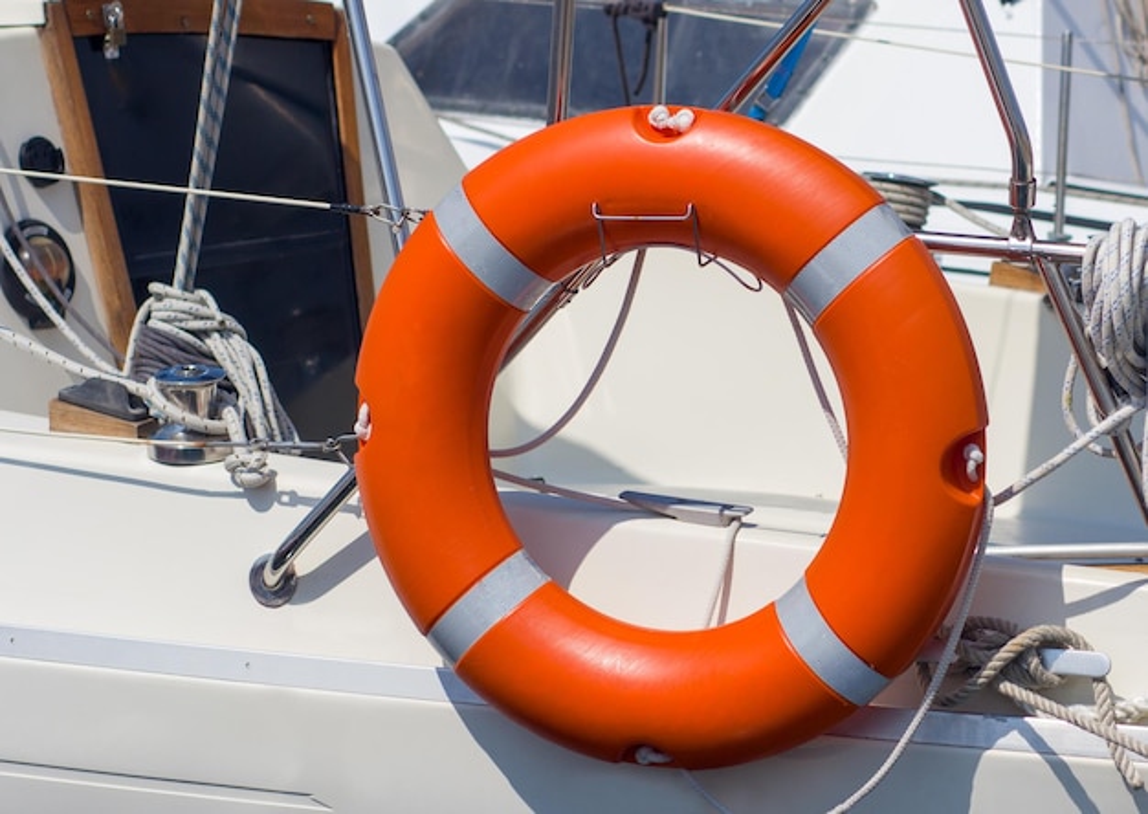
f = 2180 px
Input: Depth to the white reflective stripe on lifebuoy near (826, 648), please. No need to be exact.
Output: 2.4 meters
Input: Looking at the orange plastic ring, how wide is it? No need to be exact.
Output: 0.7 meters
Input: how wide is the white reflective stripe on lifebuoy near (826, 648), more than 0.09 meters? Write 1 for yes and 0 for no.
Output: 0
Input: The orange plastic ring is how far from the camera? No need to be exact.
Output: 2.4 meters
